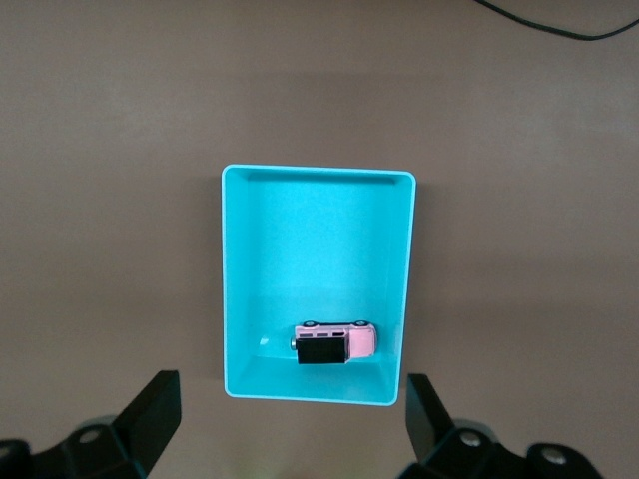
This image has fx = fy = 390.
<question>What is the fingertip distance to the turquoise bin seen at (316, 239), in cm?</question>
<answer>41.8</answer>
